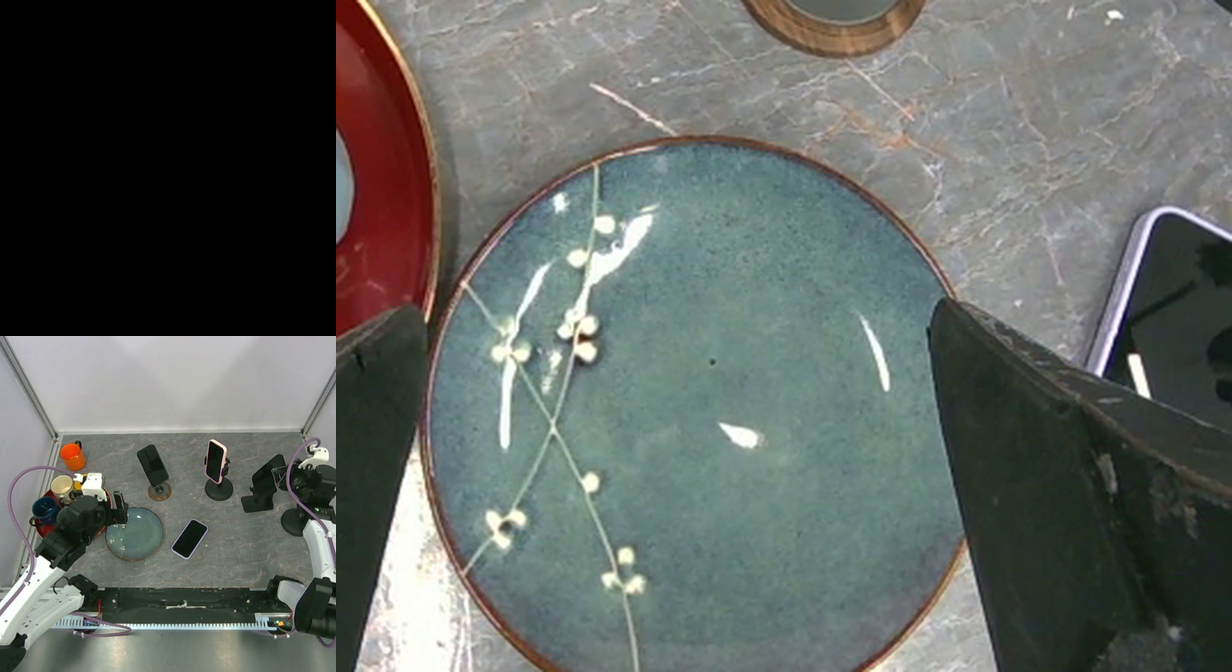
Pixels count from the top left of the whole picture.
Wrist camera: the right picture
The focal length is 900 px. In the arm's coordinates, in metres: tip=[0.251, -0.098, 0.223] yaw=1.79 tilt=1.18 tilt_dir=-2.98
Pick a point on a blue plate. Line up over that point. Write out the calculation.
Blue plate: at (698, 442)
Where the gripper would land: (609, 418)
Offset right in the image ≈ 0.035 m
Offset up in the image ≈ -0.009 m
Image right, in the arm's axes = (cos(yaw), sin(yaw)) = (cos(1.79), sin(1.79)) = (-0.217, 0.976)
Image up, in the arm's axes = (-sin(yaw), cos(yaw)) = (-0.976, -0.217)
Move = offset right × image right + offset up × image up = 0.035 × (-0.217, 0.976) + (-0.009) × (-0.976, -0.217) = (0.001, 0.036) m
Target = tip + move = (0.251, -0.098) + (0.001, 0.036) = (0.252, -0.062) m
Length of the move = √(0.001² + 0.036²) = 0.036 m
Lined up before the move (within 0.02 m)? 0.036 ≥ 0.02, so no
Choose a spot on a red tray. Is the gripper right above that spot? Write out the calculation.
Red tray: at (389, 177)
Where the gripper would land: (609, 418)
Offset right in the image ≈ -0.088 m
Offset up in the image ≈ 0.091 m
Image right, in the arm's axes = (cos(yaw), sin(yaw)) = (cos(1.79), sin(1.79)) = (-0.217, 0.976)
Image up, in the arm's axes = (-sin(yaw), cos(yaw)) = (-0.976, -0.217)
Move = offset right × image right + offset up × image up = -0.088 × (-0.217, 0.976) + 0.091 × (-0.976, -0.217) = (-0.070, -0.106) m
Target = tip + move = (0.251, -0.098) + (-0.070, -0.106) = (0.181, -0.204) m
Length of the move = √((-0.070)² + (-0.106)²) = 0.127 m
Lined up (within 0.02 m)? 0.127 ≥ 0.02, so no
